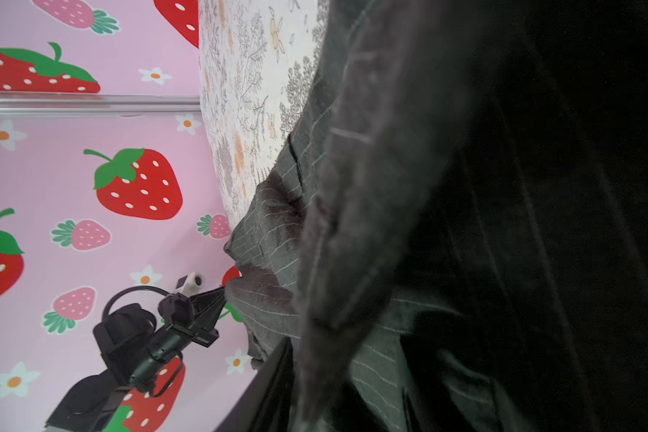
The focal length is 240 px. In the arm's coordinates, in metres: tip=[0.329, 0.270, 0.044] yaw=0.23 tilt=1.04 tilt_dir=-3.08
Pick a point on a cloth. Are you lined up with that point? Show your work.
Cloth: pixel (541, 173)
Spot straight below the gripper: (381, 331)
Error right in the picture ≈ 0.041 m
Error up in the picture ≈ 0.069 m
Picture right, in the arm's axes = (cos(yaw), sin(yaw)) = (cos(0.23), sin(0.23)) = (0.974, 0.228)
Picture up, in the arm's axes = (-sin(yaw), cos(yaw)) = (-0.228, 0.974)
Move = error right × picture right + error up × picture up = 0.041 × (0.974, 0.228) + 0.069 × (-0.228, 0.974) = (0.024, 0.077) m
New position = tip + move = (0.329, 0.270) + (0.024, 0.077) = (0.353, 0.347) m
Distance to move = √(0.024² + 0.077²) = 0.081 m
Lined up (within 0.02 m)? 0.081 ≥ 0.02, so no
